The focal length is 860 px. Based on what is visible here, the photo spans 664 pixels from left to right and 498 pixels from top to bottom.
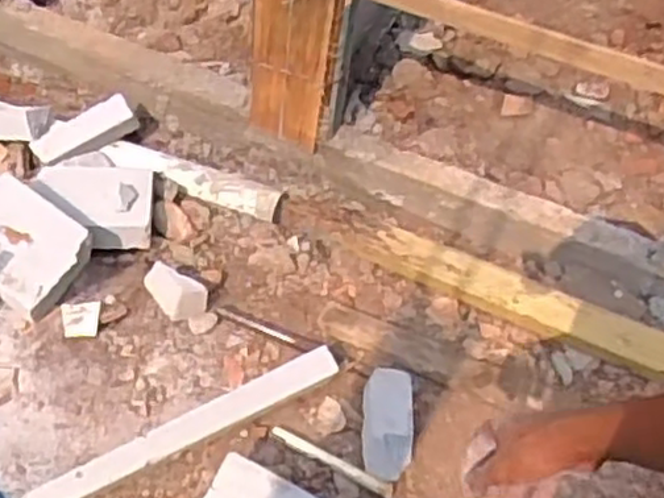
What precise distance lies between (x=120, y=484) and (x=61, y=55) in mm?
1162

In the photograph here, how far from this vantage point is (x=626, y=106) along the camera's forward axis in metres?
2.159

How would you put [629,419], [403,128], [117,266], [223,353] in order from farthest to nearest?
[403,128]
[117,266]
[223,353]
[629,419]

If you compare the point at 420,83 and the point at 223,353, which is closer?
the point at 223,353

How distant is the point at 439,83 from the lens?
217.2cm

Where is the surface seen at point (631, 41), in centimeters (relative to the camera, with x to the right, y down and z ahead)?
(78.3, -54.6, 226.4)

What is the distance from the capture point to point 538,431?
0.735 meters

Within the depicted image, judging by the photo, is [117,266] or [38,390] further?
[117,266]

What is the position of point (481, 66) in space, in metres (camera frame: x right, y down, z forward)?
(0.382, -0.470, 2.196)

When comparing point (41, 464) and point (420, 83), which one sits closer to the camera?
point (41, 464)

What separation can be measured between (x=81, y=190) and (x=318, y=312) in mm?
587

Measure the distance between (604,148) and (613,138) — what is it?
35 mm

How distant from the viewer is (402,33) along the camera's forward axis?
7.165 feet

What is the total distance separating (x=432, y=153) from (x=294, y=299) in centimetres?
51.4

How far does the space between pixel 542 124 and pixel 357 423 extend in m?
0.913

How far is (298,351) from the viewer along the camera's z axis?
1.728 metres

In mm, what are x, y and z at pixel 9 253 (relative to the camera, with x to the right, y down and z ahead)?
(-640, 9, 1672)

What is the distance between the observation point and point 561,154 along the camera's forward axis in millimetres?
2078

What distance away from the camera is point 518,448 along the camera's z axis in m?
0.744

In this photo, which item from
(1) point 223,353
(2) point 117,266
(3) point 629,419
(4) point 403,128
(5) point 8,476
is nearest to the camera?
(3) point 629,419

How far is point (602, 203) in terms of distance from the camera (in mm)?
2009

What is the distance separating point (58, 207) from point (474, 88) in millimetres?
1066

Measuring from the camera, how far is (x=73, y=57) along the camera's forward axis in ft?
7.044
